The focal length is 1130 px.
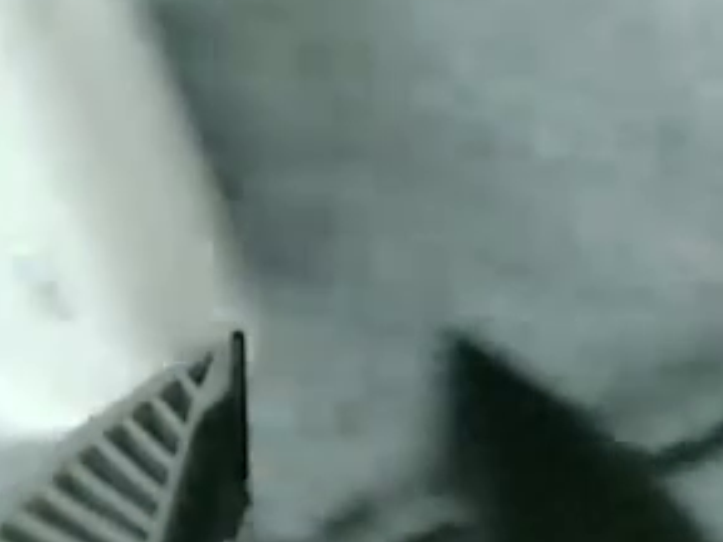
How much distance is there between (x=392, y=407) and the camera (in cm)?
13.8

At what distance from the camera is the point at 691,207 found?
12.4 cm

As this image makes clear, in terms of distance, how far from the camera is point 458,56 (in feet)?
0.400

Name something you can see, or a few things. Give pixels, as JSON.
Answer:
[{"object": "black cord", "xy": [377, 538]}]

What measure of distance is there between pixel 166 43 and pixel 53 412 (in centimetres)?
4.4

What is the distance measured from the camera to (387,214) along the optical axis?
0.130 m

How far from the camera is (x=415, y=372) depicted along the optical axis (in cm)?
13.6

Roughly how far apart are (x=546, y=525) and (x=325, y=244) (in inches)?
1.86

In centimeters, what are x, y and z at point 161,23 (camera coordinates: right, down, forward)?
(-2.2, -2.8, 12.5)

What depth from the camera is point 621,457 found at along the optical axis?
107 mm

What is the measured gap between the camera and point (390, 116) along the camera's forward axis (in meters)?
0.125

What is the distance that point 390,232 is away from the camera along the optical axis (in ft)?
0.428

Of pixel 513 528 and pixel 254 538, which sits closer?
pixel 513 528

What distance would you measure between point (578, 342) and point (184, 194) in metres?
0.049

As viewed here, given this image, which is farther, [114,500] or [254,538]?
[254,538]

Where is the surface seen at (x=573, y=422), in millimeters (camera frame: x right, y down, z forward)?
(21, 15, 112)
